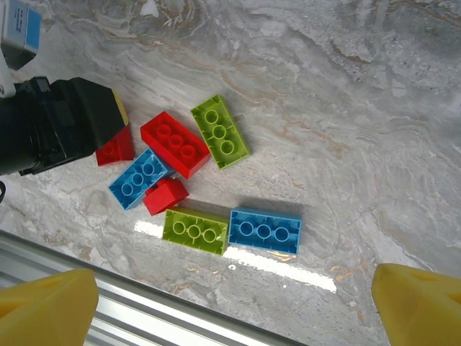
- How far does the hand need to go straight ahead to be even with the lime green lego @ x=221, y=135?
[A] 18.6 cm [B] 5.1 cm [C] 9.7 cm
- [A] 18.6 cm
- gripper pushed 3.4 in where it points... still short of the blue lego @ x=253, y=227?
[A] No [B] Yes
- [B] Yes
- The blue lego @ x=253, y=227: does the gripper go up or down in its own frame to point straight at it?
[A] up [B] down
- [B] down
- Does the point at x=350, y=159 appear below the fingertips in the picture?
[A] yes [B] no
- [B] no
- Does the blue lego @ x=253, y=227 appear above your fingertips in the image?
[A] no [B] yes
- [B] yes
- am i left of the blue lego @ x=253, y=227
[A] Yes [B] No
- [A] Yes
